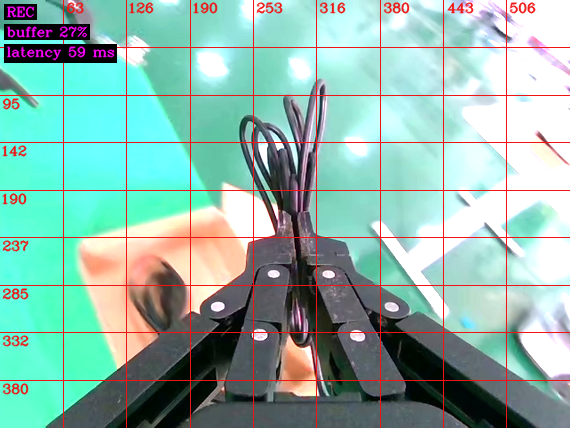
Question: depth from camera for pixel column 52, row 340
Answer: approx. 363mm

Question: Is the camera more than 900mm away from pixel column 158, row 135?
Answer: nope

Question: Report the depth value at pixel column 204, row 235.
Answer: approx. 503mm

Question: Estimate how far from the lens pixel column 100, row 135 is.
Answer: approx. 545mm

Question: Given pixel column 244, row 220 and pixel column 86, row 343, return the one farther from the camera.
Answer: pixel column 244, row 220

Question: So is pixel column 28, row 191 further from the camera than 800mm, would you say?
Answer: nope

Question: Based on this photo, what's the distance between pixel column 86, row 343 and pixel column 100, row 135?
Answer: approx. 303mm

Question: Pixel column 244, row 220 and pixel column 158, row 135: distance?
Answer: approx. 214mm

